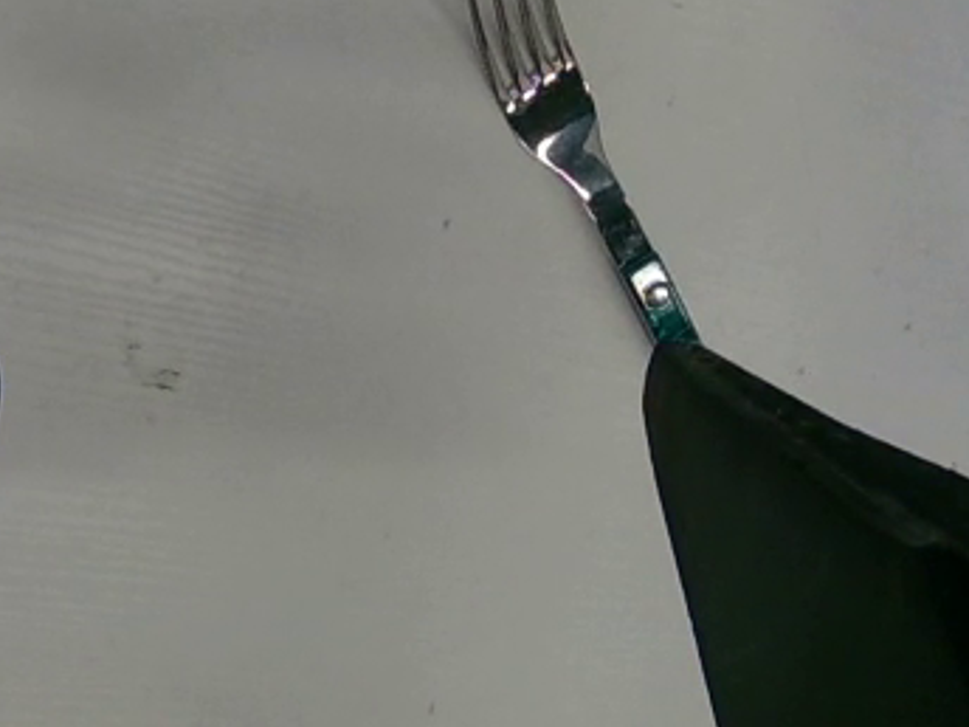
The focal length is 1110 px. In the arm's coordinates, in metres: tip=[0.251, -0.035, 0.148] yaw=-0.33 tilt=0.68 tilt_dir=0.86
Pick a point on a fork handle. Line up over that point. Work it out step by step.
Fork handle: at (649, 286)
Spot straight below the gripper: (185, 166)
Offset right in the picture ~ 0.129 m
Offset up in the picture ~ -0.041 m
Picture right, in the arm's axes = (cos(yaw), sin(yaw)) = (cos(-0.33), sin(-0.33)) = (0.946, -0.324)
Picture up, in the arm's axes = (-sin(yaw), cos(yaw)) = (0.324, 0.946)
Move = offset right * picture right + offset up * picture up = 0.129 * (0.946, -0.324) + (-0.041) * (0.324, 0.946) = (0.109, -0.081) m
New position = tip + move = (0.251, -0.035) + (0.109, -0.081) = (0.360, -0.116) m
Length of the move = sqrt(0.109**2 + (-0.081)**2) = 0.136 m
Lined up already (within 0.02 m)? 0.136 >= 0.02, so no
